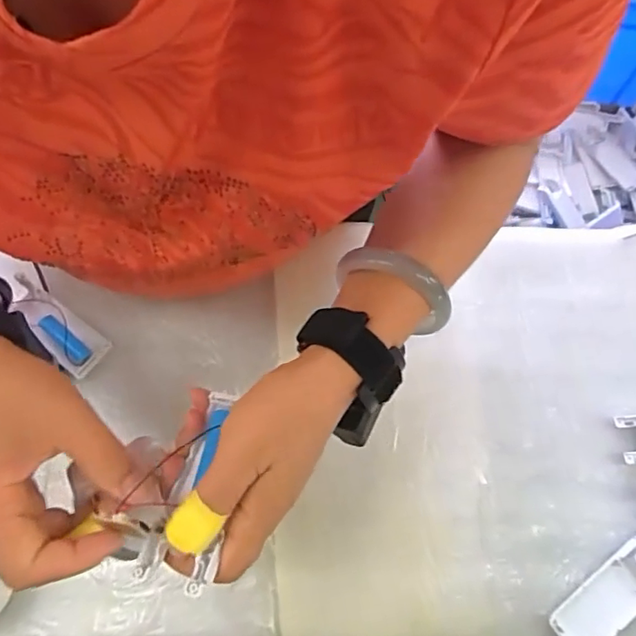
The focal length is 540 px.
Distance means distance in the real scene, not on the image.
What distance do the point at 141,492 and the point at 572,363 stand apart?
36.9 centimetres

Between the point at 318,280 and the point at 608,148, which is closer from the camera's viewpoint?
the point at 318,280

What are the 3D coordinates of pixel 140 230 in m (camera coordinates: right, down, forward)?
(-0.093, -0.046, 0.292)

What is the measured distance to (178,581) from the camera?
418 millimetres

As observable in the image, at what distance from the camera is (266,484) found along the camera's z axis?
0.263 metres

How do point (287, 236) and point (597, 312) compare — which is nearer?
point (287, 236)

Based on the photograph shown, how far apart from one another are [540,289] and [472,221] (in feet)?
0.636

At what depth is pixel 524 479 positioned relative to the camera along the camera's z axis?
43.1 cm

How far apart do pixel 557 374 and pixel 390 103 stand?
0.338 meters

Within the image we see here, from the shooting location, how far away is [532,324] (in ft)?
1.535

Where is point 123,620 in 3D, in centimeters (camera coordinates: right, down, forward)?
(-14.5, 22.7, 41.0)

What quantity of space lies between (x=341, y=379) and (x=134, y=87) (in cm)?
15.8

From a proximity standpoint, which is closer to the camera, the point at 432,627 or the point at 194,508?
the point at 194,508

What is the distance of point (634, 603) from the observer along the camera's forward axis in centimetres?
40.0

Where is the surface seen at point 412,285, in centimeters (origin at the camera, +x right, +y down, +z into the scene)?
(5.3, -1.8, 30.1)

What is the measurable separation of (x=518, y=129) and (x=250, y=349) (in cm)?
29.3

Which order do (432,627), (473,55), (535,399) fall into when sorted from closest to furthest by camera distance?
1. (473,55)
2. (432,627)
3. (535,399)

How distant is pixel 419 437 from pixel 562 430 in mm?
125

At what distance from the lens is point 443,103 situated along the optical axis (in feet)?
0.657

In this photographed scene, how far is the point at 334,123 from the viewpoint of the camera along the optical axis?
0.722 feet

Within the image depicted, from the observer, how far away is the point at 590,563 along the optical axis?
0.412 metres

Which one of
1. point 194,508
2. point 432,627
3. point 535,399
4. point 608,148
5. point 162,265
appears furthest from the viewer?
point 608,148

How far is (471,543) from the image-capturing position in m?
0.414
